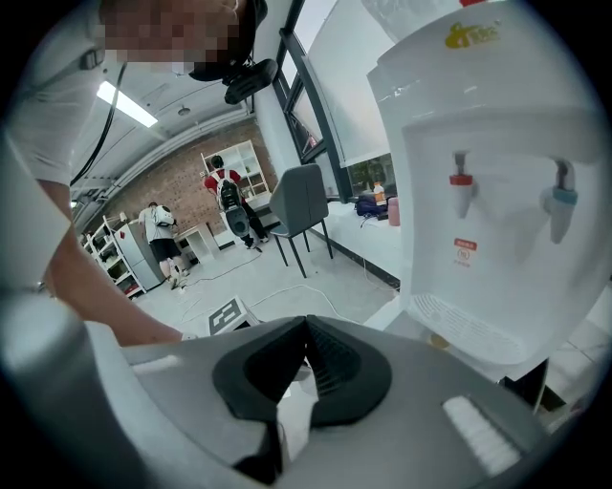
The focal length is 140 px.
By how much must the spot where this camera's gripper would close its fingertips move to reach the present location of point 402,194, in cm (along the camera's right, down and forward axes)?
(15.0, -12.9, 7.8)

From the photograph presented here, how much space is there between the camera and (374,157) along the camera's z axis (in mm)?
937

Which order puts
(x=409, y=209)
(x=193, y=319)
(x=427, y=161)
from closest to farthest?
(x=427, y=161), (x=409, y=209), (x=193, y=319)

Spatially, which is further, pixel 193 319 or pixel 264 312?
pixel 193 319

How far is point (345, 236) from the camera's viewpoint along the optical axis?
1156 mm

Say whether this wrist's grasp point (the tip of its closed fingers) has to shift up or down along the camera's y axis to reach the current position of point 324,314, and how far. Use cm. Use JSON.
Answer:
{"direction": "down", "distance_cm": 35.3}

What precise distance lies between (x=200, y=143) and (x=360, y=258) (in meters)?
3.709

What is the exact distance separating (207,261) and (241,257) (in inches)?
41.58

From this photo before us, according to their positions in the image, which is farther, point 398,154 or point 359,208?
point 359,208

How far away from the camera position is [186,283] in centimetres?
193.8

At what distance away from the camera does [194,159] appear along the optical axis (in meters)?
2.377

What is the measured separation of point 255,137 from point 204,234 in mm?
2318

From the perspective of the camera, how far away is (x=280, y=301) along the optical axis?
1.028 meters

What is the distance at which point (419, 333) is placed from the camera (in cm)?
25.1

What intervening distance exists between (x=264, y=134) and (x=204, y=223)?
2.222 m

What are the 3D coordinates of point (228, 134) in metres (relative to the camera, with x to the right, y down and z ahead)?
(-1.633, -2.377, 2.416)

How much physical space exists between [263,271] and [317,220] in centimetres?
85.4

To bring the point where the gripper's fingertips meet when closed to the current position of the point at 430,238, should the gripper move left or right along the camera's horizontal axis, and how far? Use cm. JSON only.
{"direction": "right", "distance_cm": 20.3}

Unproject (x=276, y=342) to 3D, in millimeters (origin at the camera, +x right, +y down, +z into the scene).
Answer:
(-16, 55, 72)

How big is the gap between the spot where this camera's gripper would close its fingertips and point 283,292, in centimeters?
106.5

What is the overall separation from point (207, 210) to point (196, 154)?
1270 millimetres

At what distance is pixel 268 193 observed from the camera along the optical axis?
2904mm

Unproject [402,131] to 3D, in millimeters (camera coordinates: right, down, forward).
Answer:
(123, -145, 135)

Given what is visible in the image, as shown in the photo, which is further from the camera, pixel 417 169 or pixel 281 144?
pixel 281 144

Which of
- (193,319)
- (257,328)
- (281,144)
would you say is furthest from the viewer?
(281,144)

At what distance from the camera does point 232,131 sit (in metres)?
2.425

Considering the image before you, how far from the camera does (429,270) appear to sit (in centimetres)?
20.6
